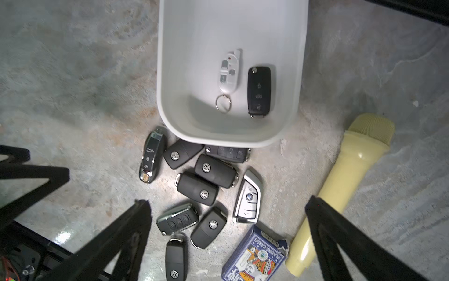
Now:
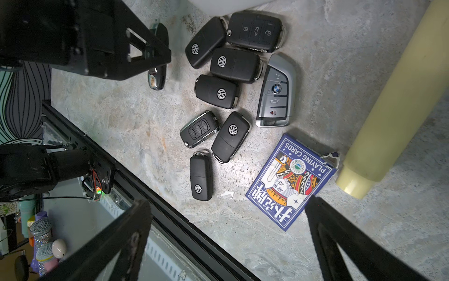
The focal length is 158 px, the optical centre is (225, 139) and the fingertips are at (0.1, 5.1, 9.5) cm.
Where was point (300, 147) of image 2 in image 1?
[264, 242]
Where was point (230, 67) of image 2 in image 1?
[213, 174]
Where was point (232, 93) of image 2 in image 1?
[214, 195]
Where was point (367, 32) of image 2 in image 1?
[303, 168]
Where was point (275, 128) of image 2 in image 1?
[246, 223]
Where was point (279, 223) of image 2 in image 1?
out of view
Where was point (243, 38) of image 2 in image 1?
[220, 154]
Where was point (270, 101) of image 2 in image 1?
[244, 205]
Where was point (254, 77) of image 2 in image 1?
[231, 185]
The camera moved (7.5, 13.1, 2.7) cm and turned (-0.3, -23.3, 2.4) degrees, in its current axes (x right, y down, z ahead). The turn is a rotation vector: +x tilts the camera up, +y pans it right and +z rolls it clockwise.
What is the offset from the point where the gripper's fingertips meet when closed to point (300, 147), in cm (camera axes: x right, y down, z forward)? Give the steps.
In image 1: (264, 242)
Lens distortion: small, but non-square pixels can throw off triangulation
Depth by eye ≈ 16.8 cm
Right of the camera = (x - centre x) * depth / focal length = (300 - 225) * 16.8 / 158 = 8.0 cm
Down from the camera = (y - centre y) * depth / focal length = (147 - 139) * 16.8 / 158 = 0.9 cm
Offset = (right, down, depth) - fingertips = (8.0, 0.9, 16.8) - (0.1, 5.1, 9.5) = (7.9, -4.2, 7.3) cm
Between the fingers? no
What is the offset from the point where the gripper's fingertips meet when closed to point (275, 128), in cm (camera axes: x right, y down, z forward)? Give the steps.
In image 1: (246, 223)
Lens distortion: small, but non-square pixels can throw off triangulation
Depth by eye ≈ 19.5 cm
Right of the camera = (x - centre x) * depth / focal length = (275 - 225) * 19.5 / 158 = 6.2 cm
Down from the camera = (y - centre y) * depth / focal length = (128 - 139) * 19.5 / 158 = -1.4 cm
Offset = (right, down, depth) - fingertips = (6.2, -1.4, 19.5) - (0.1, 5.1, 9.5) = (6.1, -6.5, 10.0) cm
Between the fingers? no
